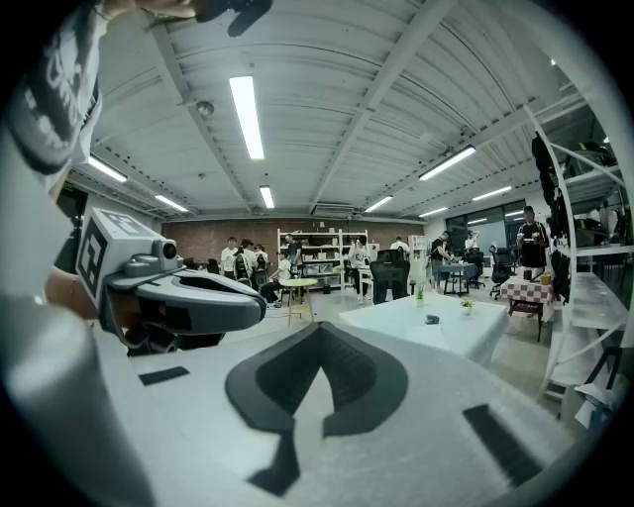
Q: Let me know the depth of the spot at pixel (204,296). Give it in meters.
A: 0.092 m, roughly.
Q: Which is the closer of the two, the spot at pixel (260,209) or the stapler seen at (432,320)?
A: The stapler seen at (432,320) is closer.
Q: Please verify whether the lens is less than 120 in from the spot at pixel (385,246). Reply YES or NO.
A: NO
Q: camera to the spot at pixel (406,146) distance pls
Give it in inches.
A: Close to 83.0 in.
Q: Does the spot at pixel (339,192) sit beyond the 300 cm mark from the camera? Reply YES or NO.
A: YES
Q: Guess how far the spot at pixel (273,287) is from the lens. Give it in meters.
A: About 3.216 m.
